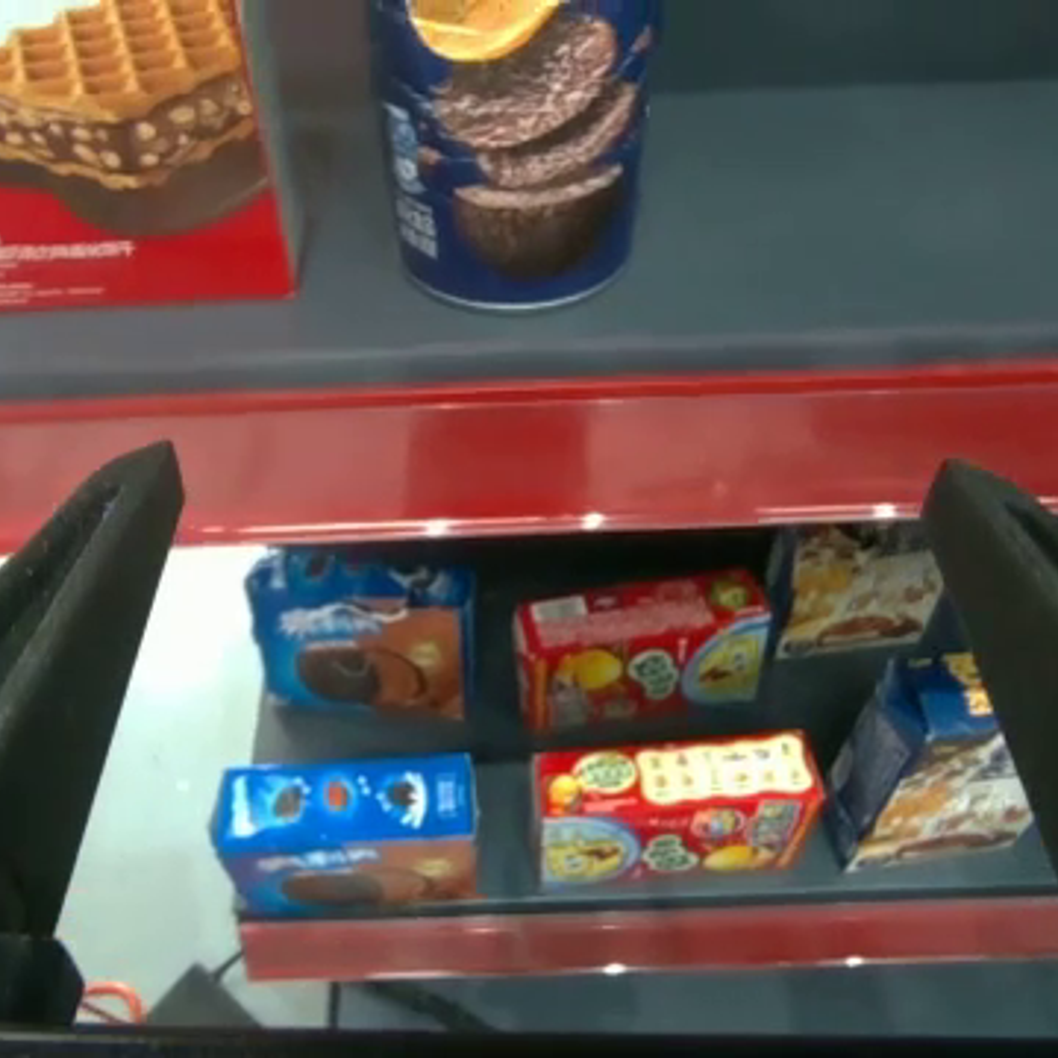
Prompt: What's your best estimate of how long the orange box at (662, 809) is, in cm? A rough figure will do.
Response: 14cm

